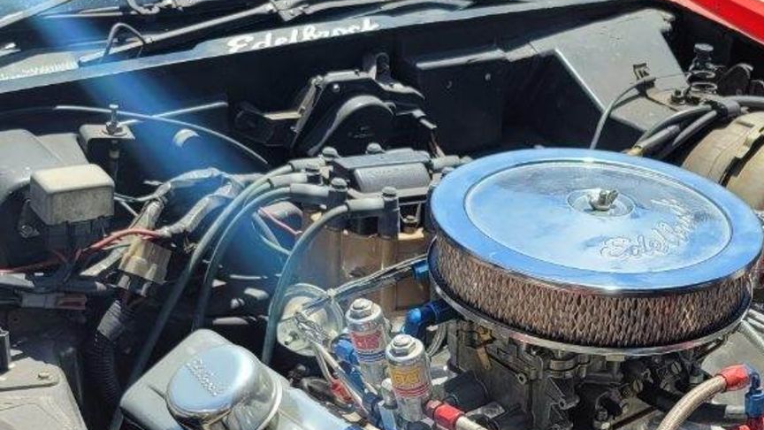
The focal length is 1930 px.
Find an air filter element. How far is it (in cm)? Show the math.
Position in the image: (593, 252)
Endpoints: (433, 228), (752, 272)
Span in the image = sqrt((752 - 433)^2 + (272 - 228)^2) = 322 px
Physical span ≈ 22.6 cm
Distance = focal length * physical span / span in the image = 1930 * 22.6 / 322 = 135.5 cm
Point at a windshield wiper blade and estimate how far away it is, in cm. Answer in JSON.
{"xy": [309, 4], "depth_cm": 167.5}
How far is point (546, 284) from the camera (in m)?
1.297
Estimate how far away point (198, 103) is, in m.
1.590
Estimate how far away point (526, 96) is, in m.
1.821
